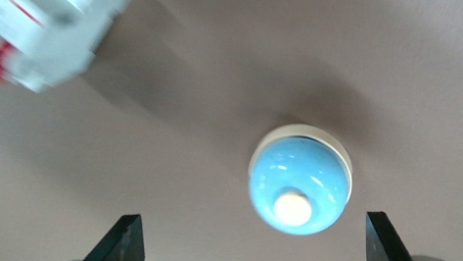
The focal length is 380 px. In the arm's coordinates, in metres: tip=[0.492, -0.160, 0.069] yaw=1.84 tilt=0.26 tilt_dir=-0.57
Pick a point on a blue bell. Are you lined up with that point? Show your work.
Blue bell: at (299, 183)
Spot straight below the gripper: (275, 164)
Offset right in the image ≈ 0.014 m
Offset up in the image ≈ -0.008 m
Image right, in the arm's axes = (cos(yaw), sin(yaw)) = (cos(1.84), sin(1.84)) = (-0.266, 0.964)
Image up, in the arm's axes = (-sin(yaw), cos(yaw)) = (-0.964, -0.266)
Move = offset right × image right + offset up × image up = 0.014 × (-0.266, 0.964) + (-0.008) × (-0.964, -0.266) = (0.004, 0.016) m
Goal = tip + move = (0.492, -0.160) + (0.004, 0.016) = (0.496, -0.144) m
Length of the move = √(0.004² + 0.016²) = 0.016 m
Lined up (within 0.02 m)? 0.016 < 0.02, so yes
